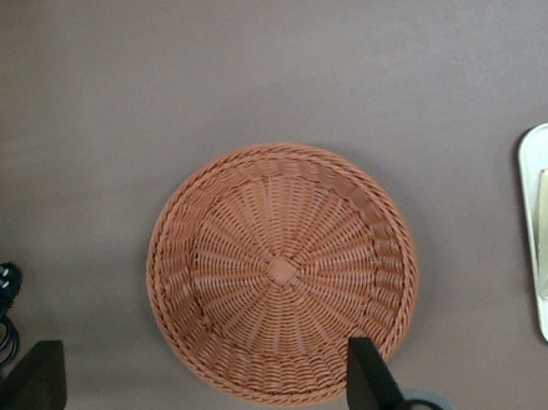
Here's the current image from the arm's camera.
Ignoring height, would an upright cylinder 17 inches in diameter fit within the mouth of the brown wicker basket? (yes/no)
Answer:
No.
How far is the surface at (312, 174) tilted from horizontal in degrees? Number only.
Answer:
53
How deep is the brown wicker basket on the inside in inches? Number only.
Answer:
2
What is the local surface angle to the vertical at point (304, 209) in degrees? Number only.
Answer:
87
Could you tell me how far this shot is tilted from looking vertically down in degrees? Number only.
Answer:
9
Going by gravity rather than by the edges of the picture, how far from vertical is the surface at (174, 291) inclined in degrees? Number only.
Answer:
32
